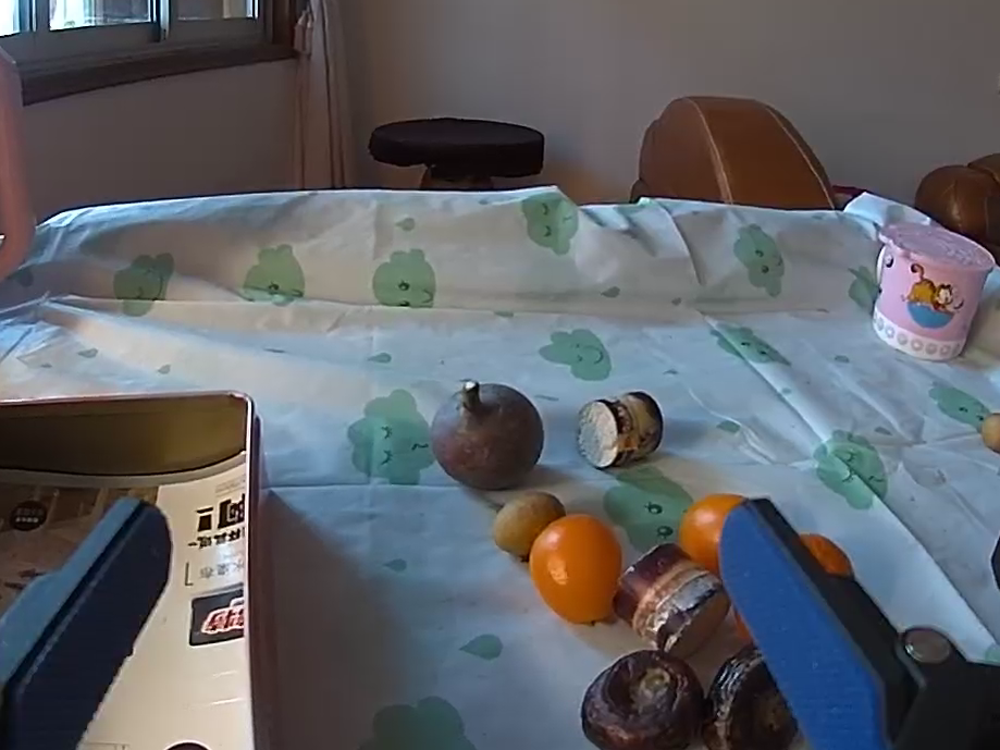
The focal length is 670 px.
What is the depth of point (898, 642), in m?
0.062
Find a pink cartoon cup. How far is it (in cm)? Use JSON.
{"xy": [936, 270], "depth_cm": 39.0}
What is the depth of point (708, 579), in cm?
19.8
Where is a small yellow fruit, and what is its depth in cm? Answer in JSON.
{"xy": [525, 515], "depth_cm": 24.7}
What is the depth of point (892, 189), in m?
2.263
